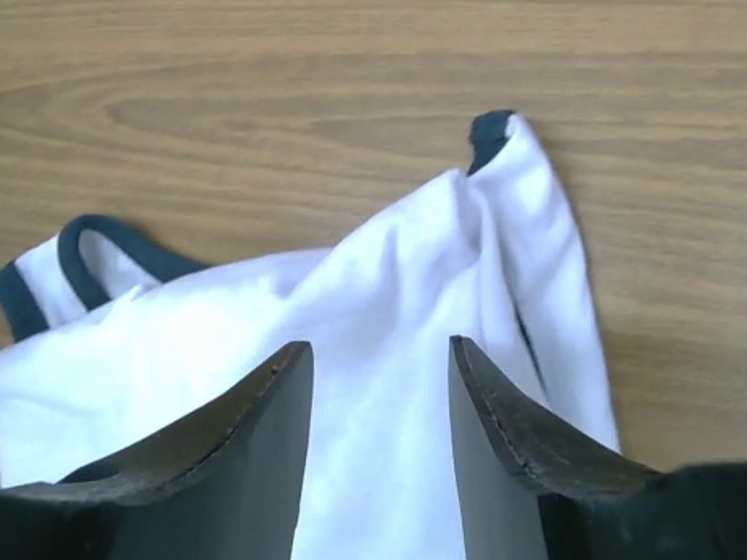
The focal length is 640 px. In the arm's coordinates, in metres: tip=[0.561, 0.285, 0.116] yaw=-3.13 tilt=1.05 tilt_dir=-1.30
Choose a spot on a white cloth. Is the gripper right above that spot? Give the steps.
White cloth: at (474, 258)
Where the gripper would land: (479, 352)
Gap right in the image ≈ 0.008 m
Gap up in the image ≈ 0.028 m
Image right, in the arm's axes = (cos(yaw), sin(yaw)) = (cos(-3.13), sin(-3.13)) = (-1.000, -0.012)
Image up, in the arm's axes = (-sin(yaw), cos(yaw)) = (0.012, -1.000)
Move = gap right · image right + gap up · image up = 0.008 · (-1.000, -0.012) + 0.028 · (0.012, -1.000) = (-0.008, -0.028) m
New position = tip + move = (0.561, 0.285) + (-0.008, -0.028) = (0.553, 0.257) m
Distance to move = √((-0.008)² + (-0.028)²) = 0.029 m
Lined up (within 0.02 m)? 0.029 ≥ 0.02, so no
